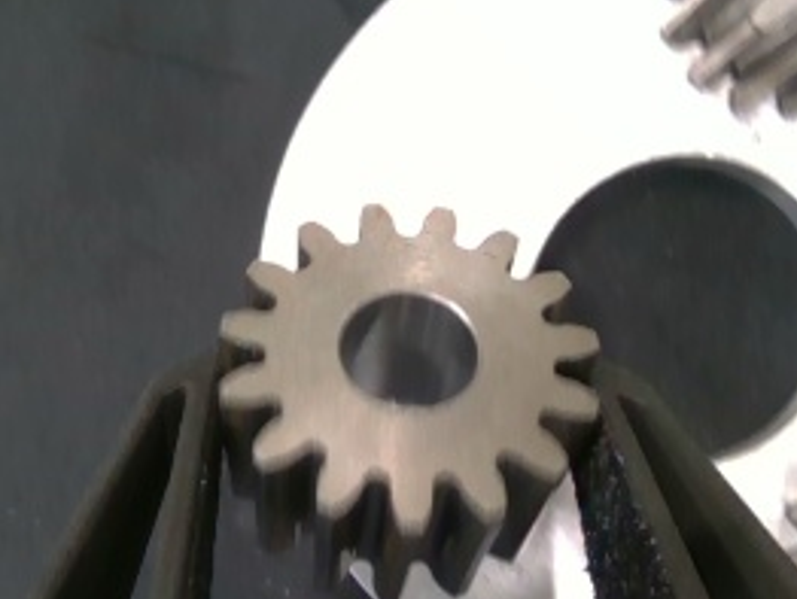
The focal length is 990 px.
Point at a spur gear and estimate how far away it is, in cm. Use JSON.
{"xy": [409, 412], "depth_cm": 10.5}
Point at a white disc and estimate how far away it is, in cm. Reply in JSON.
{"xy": [503, 92], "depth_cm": 16.0}
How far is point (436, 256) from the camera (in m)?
0.119
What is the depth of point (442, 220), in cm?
12.5
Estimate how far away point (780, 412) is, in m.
0.167
